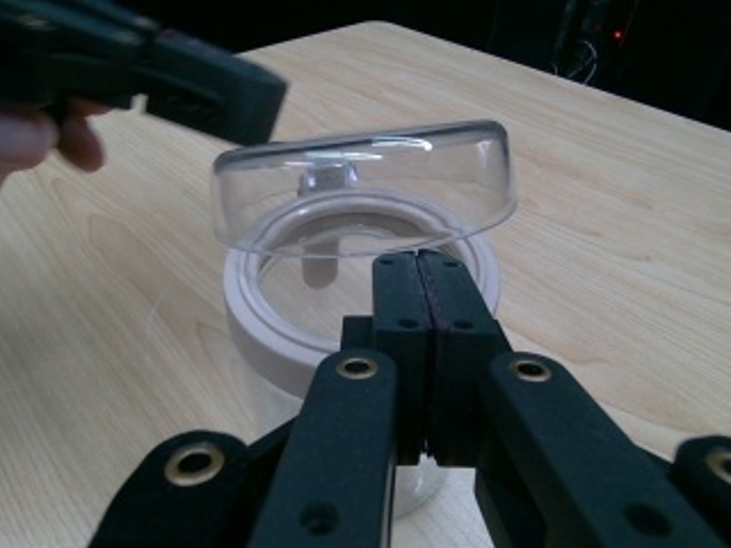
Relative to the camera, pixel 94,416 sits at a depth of 20.7 cm.
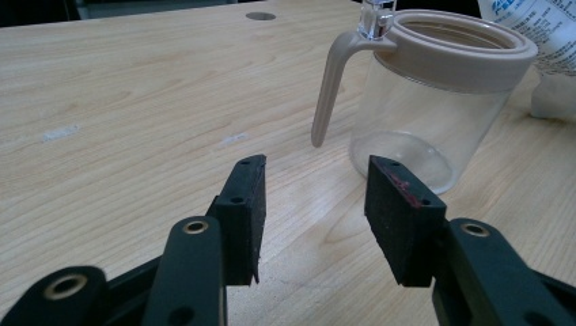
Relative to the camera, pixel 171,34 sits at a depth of 38.5 cm.
